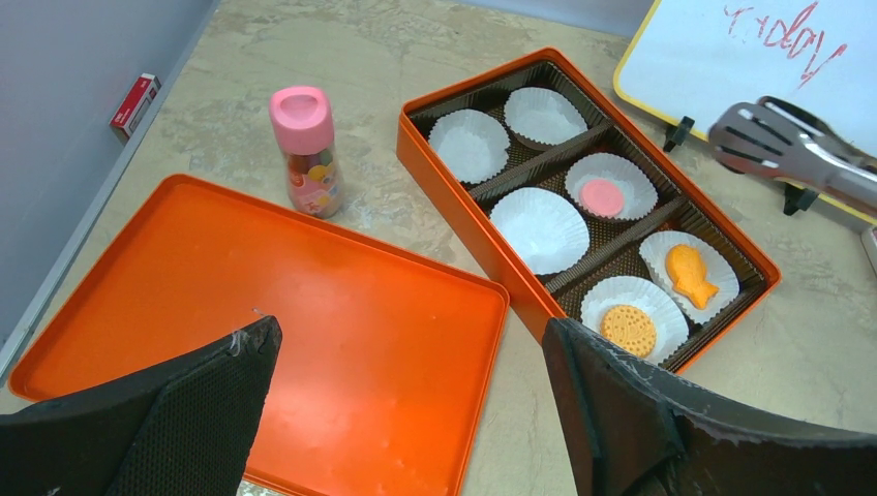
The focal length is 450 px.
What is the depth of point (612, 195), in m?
0.444
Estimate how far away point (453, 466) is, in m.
0.326
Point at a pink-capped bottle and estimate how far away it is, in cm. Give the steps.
Pixel: (300, 109)
Opposite edges: (283, 156), (334, 148)
Apparent size = √((334 − 283)² + (156 − 148)²) = 52 px
Real size ≈ 3.7 cm
Depth = focal length × real size ÷ apparent size = 450 × 3.7 ÷ 52 = 32.0 cm
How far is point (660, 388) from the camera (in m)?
0.090
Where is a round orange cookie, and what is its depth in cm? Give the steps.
Pixel: (626, 326)
Opposite edges: (605, 314), (654, 342)
Apparent size = √((654 − 605)² + (342 − 314)²) = 56 px
Real size ≈ 4.7 cm
Depth = focal length × real size ÷ apparent size = 450 × 4.7 ÷ 56 = 37.8 cm
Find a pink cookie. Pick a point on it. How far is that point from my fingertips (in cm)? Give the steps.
Where the fingertips would meet: at (421, 327), depth ≈ 14.8 cm
Pink cookie: at (601, 196), depth ≈ 44.0 cm
Forward = object depth − fingertip depth = 44.0 − 14.8 = 29.2 cm
Right of the fingertips ≈ 16.3 cm
Down from the fingertips ≈ -8.0 cm
Total distance = √(forward² + right² + down²) = √(29.2² + 16.3² + (-8.0)²) = 34.4 cm
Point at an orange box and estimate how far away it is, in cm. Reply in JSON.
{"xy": [546, 297], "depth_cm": 33.5}
